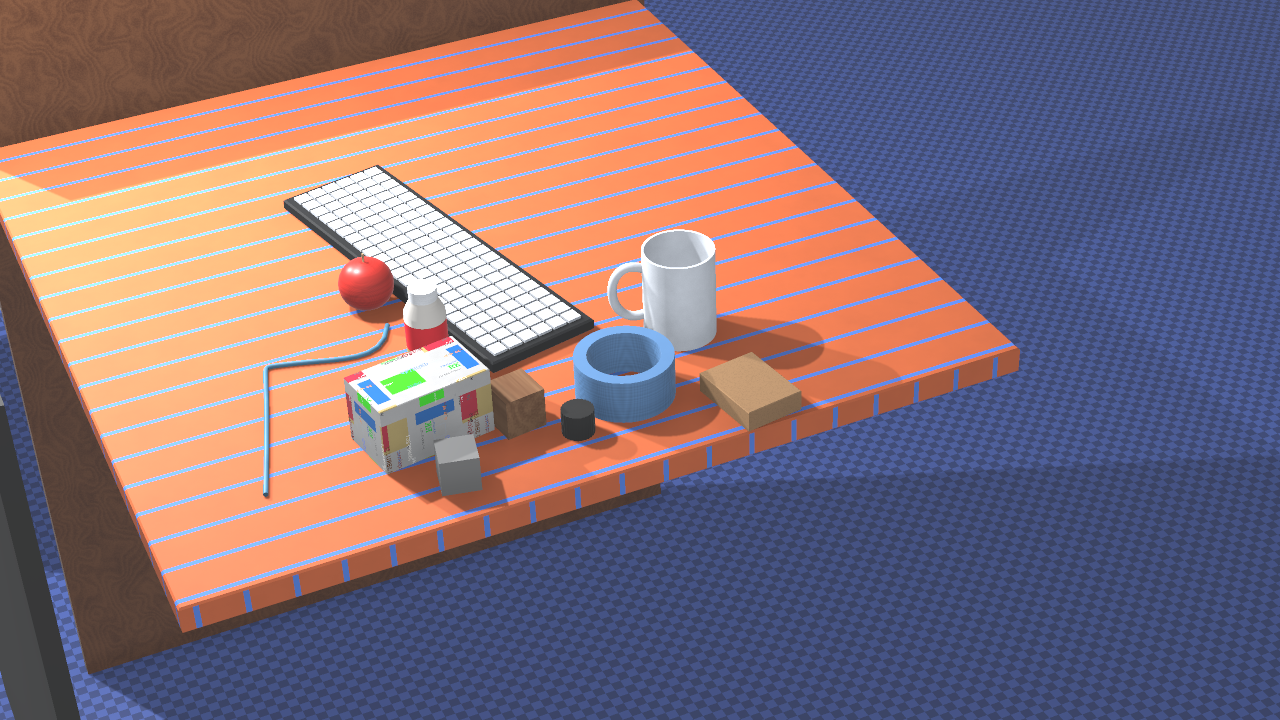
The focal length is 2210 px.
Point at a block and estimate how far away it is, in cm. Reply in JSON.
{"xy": [457, 465], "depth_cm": 210.9}
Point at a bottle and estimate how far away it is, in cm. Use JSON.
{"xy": [424, 315], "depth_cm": 225.9}
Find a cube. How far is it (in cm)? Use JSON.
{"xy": [517, 404], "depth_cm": 218.1}
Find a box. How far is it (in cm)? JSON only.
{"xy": [750, 391], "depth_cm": 221.1}
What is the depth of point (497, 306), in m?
2.365
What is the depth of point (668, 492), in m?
3.507
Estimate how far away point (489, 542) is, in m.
3.403
